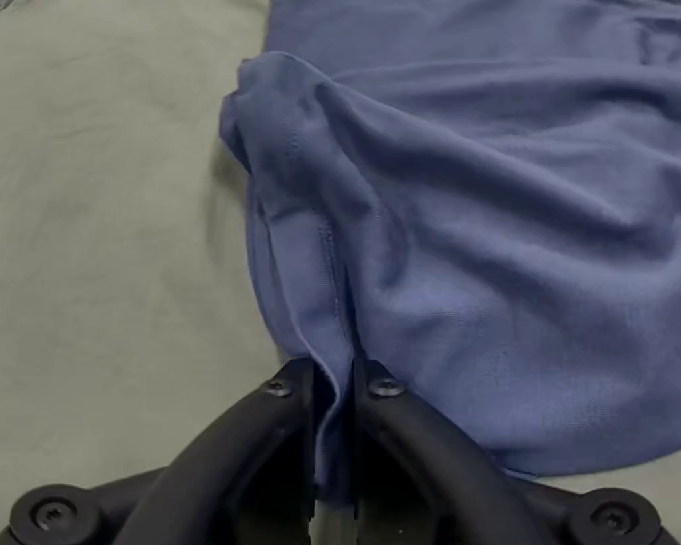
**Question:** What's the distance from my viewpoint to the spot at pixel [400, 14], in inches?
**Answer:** 7.2 inches.

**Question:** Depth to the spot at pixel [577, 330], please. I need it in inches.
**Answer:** 4.2 inches.

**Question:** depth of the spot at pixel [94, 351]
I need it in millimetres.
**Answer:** 109 millimetres.

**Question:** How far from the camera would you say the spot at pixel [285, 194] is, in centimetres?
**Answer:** 13.5 centimetres.

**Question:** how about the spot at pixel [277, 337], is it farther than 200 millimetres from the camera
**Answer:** No.

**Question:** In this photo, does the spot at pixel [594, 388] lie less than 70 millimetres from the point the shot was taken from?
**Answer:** No.

